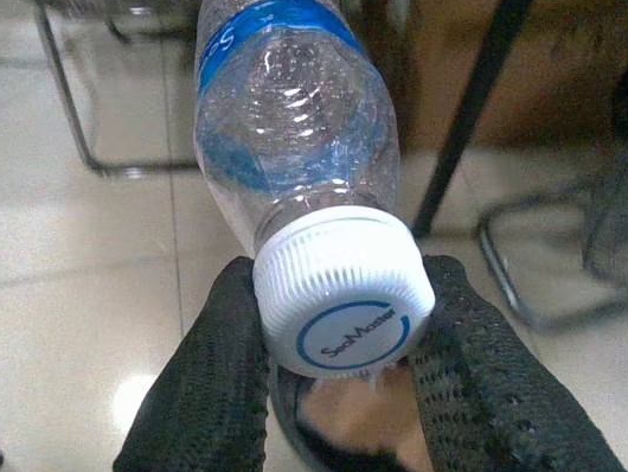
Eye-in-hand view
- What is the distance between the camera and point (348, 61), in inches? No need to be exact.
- About 4 in
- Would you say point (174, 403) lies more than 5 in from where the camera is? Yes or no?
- No
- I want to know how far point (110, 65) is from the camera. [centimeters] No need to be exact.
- About 105 cm
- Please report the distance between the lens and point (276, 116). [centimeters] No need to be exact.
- About 10 cm
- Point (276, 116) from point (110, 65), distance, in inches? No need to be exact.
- About 43 in
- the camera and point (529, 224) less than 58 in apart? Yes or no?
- Yes
